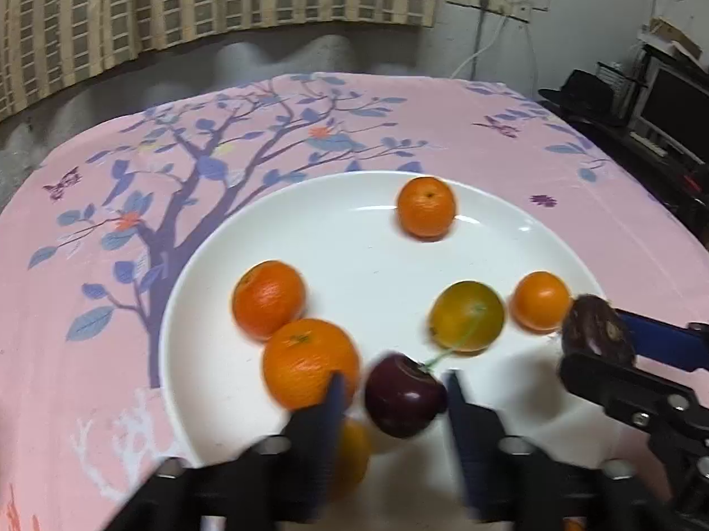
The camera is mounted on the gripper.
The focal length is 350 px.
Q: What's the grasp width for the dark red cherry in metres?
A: Approx. 0.028 metres
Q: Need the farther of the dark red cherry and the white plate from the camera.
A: The white plate
